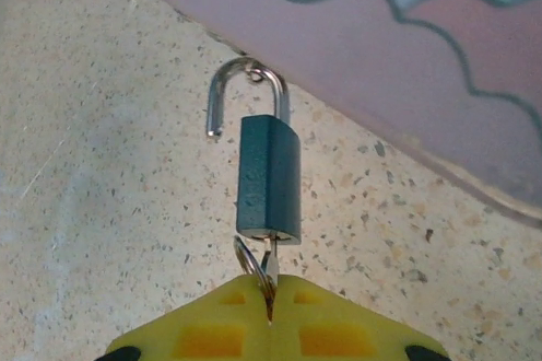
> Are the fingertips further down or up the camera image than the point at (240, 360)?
up
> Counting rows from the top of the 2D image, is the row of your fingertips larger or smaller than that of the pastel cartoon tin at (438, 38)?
larger
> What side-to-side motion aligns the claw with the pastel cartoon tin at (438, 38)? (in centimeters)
1.9 cm to the right
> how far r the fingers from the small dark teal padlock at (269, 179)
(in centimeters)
2.8 cm
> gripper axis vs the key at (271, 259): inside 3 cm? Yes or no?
yes
